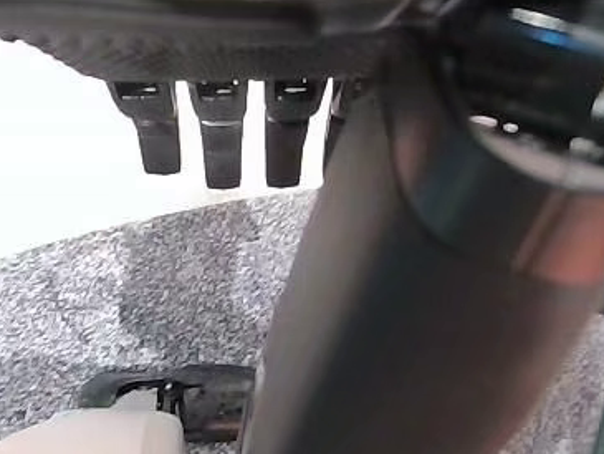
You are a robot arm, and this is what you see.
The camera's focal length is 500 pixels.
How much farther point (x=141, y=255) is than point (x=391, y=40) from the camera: 16.1 inches.
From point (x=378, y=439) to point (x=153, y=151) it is 4.8 inches.
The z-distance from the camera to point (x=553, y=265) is 2.0 inches.
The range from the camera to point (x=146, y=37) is 2.3 inches.
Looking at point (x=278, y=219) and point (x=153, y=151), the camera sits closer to point (x=153, y=151).
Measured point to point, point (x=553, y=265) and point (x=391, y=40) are 1.1 inches apart.
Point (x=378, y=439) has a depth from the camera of 2.6 inches.
